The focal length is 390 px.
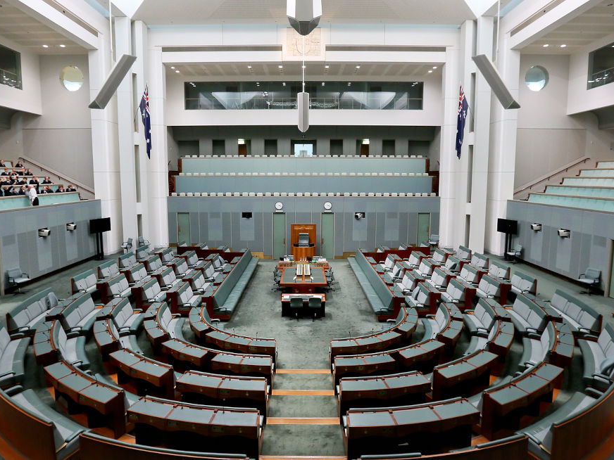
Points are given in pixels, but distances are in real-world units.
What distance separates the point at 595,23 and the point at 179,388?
65.5 ft

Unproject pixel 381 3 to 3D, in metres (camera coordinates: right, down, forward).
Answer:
(3.28, -10.01, 17.37)

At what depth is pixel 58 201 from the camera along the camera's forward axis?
15.5m

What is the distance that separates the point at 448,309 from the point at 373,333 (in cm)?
199

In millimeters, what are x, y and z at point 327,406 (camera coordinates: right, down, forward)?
(339, 3008, 6659)

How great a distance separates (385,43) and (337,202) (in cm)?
821

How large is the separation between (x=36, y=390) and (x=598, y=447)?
864cm

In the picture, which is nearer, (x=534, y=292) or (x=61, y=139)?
(x=534, y=292)

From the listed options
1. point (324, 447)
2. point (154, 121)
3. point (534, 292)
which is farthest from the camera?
point (154, 121)

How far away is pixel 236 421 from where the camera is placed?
5.01m

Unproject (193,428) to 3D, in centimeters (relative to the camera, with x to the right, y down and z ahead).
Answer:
(-143, 251, 491)

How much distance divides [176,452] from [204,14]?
18.7m

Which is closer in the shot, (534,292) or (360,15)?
(534,292)

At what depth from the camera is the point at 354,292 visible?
14.1 meters

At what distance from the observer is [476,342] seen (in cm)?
842

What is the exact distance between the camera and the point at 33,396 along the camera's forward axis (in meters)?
5.84

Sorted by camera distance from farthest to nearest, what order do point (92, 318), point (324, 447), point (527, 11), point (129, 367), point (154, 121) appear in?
point (154, 121), point (527, 11), point (92, 318), point (129, 367), point (324, 447)

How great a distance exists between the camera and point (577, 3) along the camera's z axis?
13.6 metres

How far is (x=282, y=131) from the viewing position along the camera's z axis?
25524mm

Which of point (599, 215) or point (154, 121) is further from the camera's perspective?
point (154, 121)

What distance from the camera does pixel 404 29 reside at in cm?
1958

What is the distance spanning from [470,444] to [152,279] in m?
9.76

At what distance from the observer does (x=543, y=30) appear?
50.6 ft
